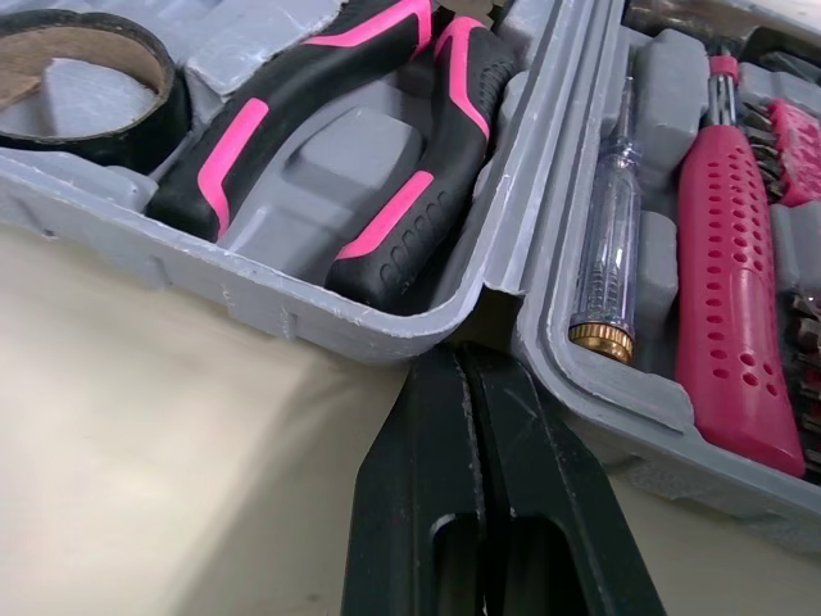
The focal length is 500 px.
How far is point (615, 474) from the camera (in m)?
0.090
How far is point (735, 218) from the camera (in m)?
0.114
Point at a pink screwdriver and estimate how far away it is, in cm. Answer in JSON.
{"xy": [736, 257], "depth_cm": 10.9}
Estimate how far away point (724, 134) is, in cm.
13.5
